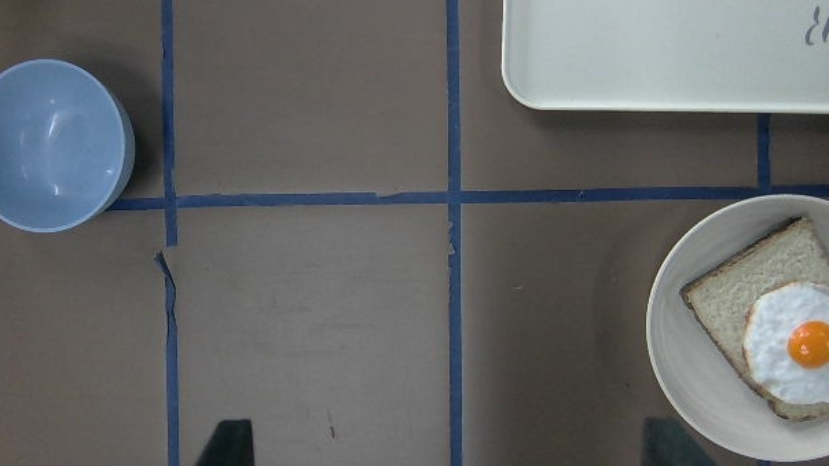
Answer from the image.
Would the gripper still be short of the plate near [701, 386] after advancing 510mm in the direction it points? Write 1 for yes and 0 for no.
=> 0
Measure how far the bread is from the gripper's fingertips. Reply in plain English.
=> Right now, the bread is 429mm from the gripper tips.
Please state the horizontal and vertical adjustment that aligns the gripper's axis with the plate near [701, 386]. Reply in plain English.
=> The sideways and vertical offset from the gripper's axis to the plate near [701, 386] is 227mm to the right and 121mm down.
